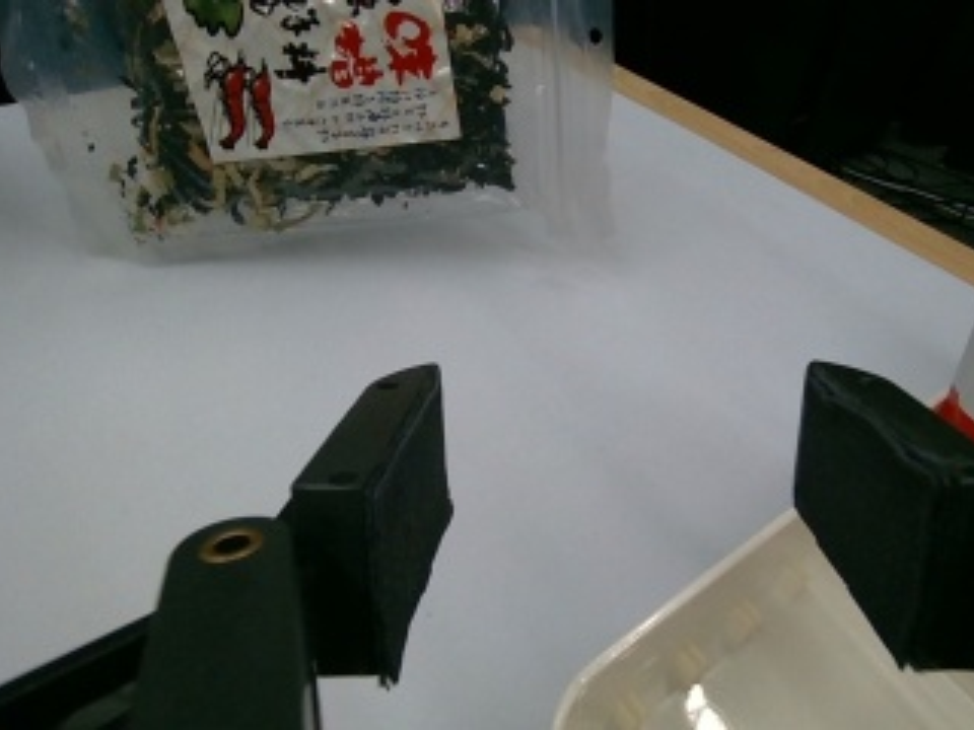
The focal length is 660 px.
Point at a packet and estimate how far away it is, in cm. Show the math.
Pixel: (245, 123)
Endpoints: (31, 129), (604, 129)
Size in pixels = 604 − 31 = 573 px
Physical size ≈ 29.2 cm
Depth = focal length × physical size ÷ size in pixels = 660 × 29.2 ÷ 573 = 33.6 cm
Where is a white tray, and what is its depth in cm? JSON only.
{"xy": [756, 655], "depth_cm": 21.8}
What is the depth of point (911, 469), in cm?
7.2
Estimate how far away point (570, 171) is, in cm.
37.5
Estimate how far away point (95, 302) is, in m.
0.322
